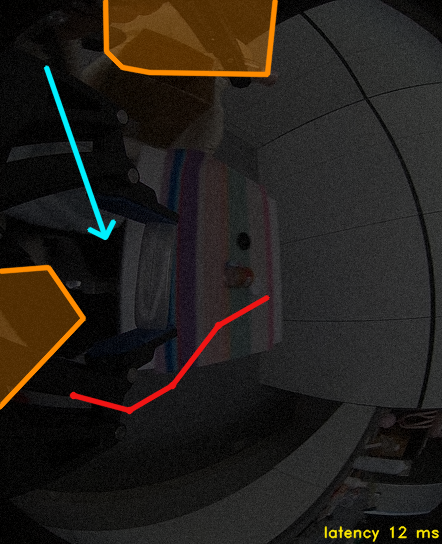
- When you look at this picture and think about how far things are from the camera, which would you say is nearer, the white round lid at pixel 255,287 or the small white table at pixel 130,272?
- The small white table.
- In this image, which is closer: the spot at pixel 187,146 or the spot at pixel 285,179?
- The spot at pixel 187,146.
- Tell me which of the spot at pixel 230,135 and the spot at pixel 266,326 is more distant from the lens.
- The spot at pixel 230,135.
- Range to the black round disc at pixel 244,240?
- 63.4 cm.
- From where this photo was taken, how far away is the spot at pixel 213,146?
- 54.0 cm.
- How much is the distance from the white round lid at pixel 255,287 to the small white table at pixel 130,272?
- 37.0 cm.
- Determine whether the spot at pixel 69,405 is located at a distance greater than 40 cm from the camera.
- Yes.
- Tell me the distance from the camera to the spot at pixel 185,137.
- 57.8 cm.
